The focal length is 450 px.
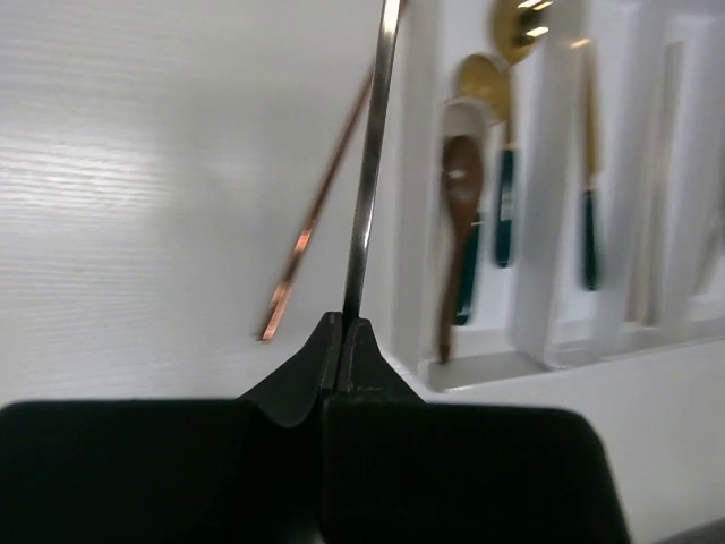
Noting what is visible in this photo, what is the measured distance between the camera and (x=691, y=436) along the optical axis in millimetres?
487

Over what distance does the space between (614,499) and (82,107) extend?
265 mm

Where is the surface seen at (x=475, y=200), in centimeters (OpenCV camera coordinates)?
(7.0, -4.7, 27.7)

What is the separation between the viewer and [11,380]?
0.236m

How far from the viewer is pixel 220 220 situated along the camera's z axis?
0.256m

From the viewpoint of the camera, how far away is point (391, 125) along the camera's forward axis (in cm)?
28.0

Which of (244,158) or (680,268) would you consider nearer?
(244,158)

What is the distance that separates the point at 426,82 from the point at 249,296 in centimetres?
16.3

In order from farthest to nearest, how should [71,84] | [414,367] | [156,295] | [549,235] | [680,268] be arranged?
[680,268] → [549,235] → [414,367] → [156,295] → [71,84]

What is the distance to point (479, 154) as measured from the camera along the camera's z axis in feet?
0.895

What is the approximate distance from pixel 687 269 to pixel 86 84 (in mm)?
448

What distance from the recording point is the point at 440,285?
0.303 metres

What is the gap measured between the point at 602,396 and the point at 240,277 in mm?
352

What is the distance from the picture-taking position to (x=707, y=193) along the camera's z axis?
0.394m

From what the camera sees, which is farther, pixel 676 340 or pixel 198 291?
pixel 676 340

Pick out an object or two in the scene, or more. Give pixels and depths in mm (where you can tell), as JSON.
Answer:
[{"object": "thin dark chopstick", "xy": [368, 193]}, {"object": "white tray", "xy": [487, 368], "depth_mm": 326}, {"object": "copper chopstick", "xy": [315, 215], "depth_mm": 275}]

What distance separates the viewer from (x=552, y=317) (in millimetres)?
312

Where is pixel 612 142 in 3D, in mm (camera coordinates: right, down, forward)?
(194, -104, 342)
